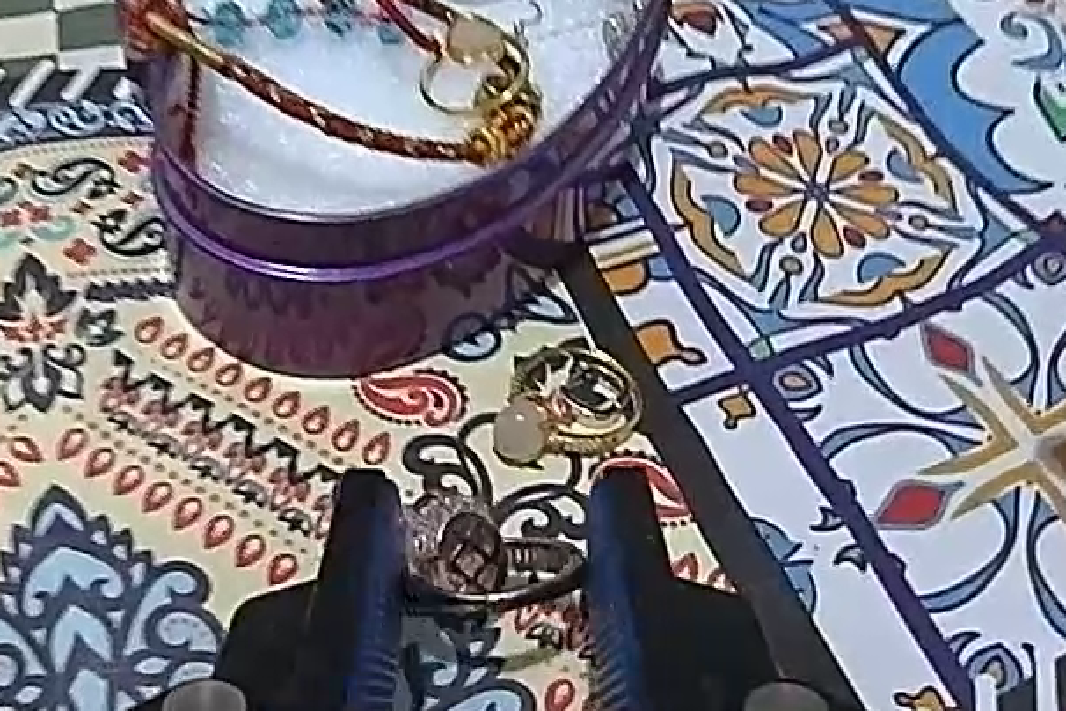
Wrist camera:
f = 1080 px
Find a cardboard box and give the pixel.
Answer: not in this picture
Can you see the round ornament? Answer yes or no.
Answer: yes
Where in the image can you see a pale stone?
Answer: (570, 412)
